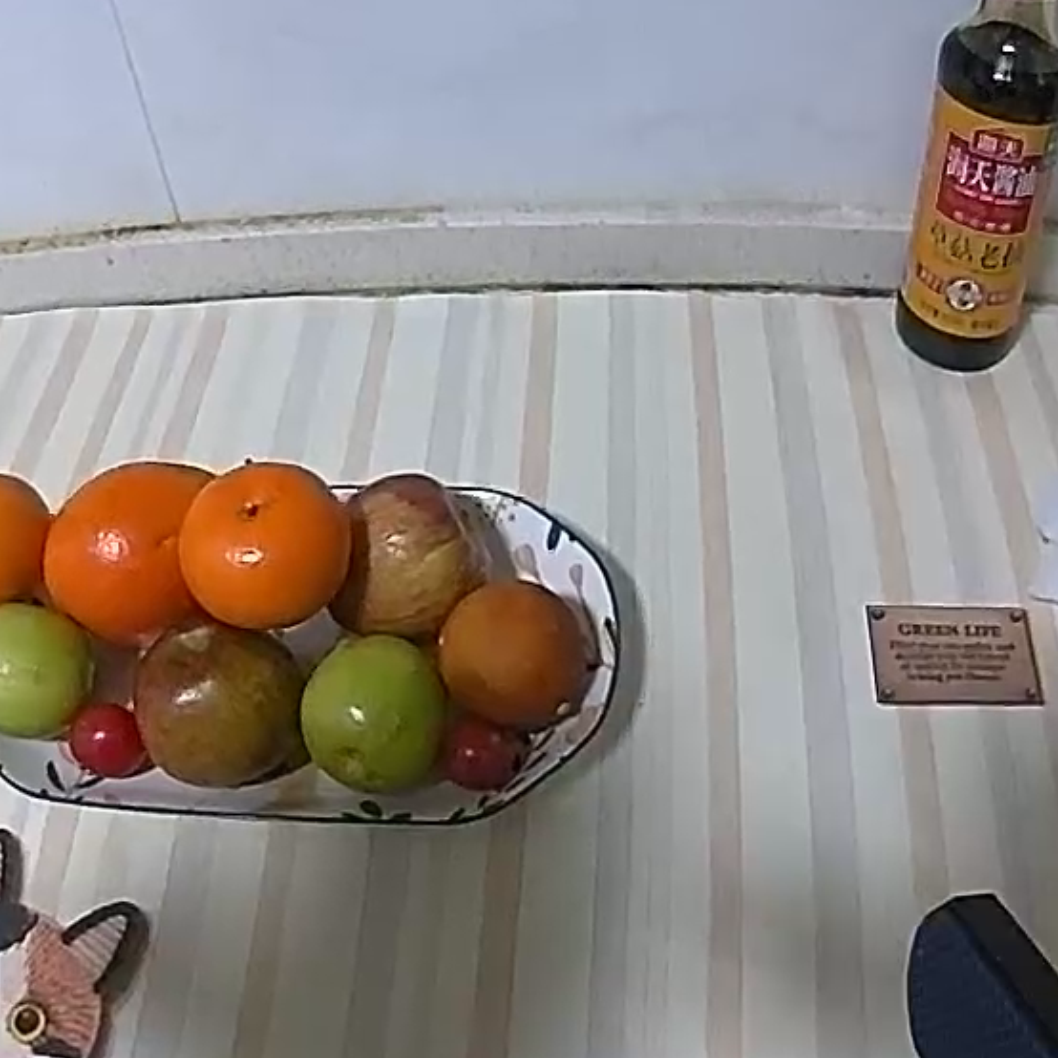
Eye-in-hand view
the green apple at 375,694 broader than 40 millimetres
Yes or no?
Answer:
Yes.
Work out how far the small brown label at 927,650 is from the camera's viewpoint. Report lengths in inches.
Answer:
18.4 inches.
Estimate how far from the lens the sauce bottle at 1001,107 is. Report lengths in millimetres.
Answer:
440 millimetres.
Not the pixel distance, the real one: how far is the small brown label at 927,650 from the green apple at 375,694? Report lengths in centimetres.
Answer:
23.3 centimetres.
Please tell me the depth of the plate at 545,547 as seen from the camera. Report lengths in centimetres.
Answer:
49.0 centimetres.
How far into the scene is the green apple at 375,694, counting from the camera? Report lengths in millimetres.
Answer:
416 millimetres.
